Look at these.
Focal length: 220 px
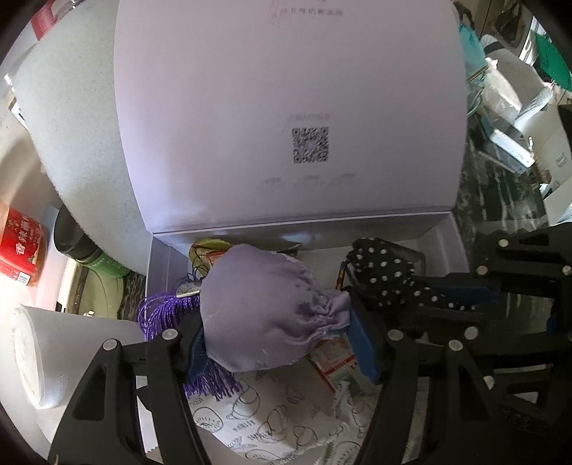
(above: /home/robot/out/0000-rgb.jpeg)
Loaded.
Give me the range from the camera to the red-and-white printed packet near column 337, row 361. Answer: ~5.5 inches
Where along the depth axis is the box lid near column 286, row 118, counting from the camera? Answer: ~3.8 inches
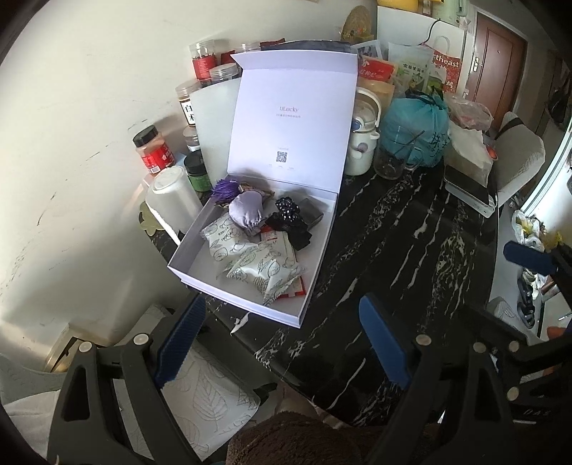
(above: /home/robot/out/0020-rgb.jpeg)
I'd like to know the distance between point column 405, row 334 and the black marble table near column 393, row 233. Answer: ~15.3 inches
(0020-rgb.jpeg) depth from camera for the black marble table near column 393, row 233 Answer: ~16.4 inches
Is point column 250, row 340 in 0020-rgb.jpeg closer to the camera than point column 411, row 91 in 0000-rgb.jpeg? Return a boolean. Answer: false
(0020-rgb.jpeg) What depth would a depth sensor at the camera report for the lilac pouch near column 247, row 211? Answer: ~15.1 inches
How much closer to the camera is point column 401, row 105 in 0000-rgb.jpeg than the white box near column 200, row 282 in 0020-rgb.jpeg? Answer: 9.3 inches
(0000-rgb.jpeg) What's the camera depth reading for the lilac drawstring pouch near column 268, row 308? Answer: ~3.1 inches
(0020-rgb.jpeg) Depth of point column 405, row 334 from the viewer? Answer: ~2.9 inches
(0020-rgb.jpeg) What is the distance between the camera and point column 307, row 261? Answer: ~15.2 inches
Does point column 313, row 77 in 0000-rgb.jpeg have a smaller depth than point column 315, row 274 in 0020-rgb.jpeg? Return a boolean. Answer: true
